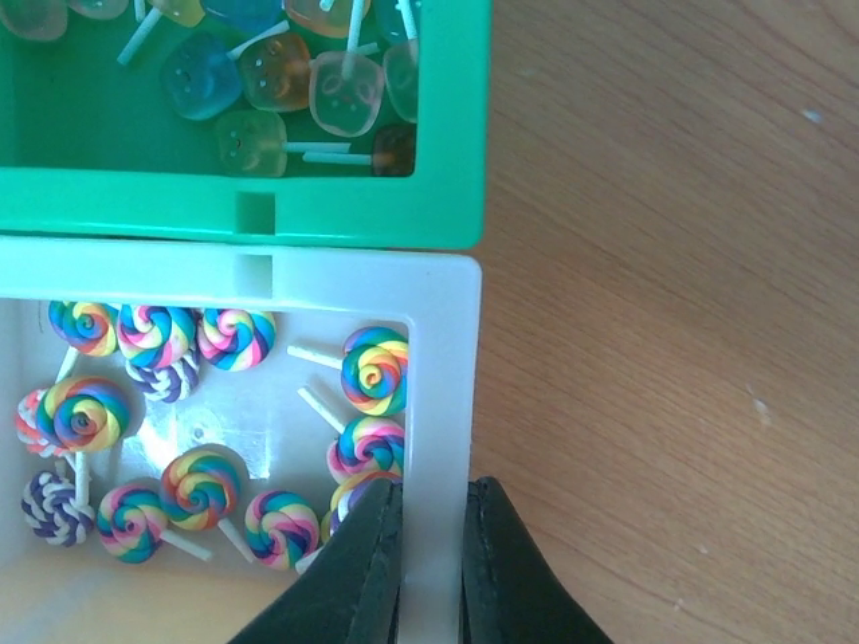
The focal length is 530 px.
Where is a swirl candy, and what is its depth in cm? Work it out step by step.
Pixel: (236, 338)
Opposite edges: (199, 340), (274, 340)
Span in pixels = 274 − 199 = 75 px
Actual span ≈ 2.3 cm
Distance = focal length × actual span ÷ span in pixels = 530 × 2.3 ÷ 75 = 16.3 cm
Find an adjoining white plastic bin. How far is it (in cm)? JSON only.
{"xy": [61, 596], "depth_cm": 16.0}
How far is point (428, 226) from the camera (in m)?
0.081
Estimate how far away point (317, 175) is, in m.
0.155
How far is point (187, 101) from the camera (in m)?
0.156
